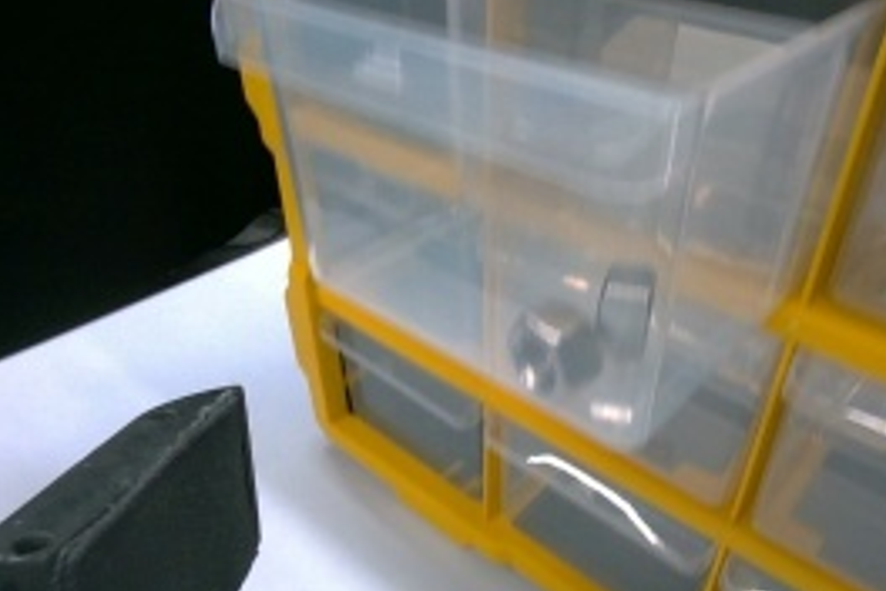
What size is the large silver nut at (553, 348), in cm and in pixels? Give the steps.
True size ≈ 2.0 cm
Edges: (539, 305), (567, 388)
Size in the image = √((567 - 539)² + (388 - 305)²) = 88 px
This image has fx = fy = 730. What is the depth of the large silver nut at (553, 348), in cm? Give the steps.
Distance = focal length · true size / size in the image = 730 · 2.0 / 88 = 16.6 cm
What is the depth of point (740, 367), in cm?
23.2
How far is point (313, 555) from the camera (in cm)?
39.3
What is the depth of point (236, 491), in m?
0.088
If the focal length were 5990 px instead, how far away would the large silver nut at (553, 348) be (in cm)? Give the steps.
Distance = focal length · true size / size in the image = 5990 · 2.0 / 88 = 136.1 cm
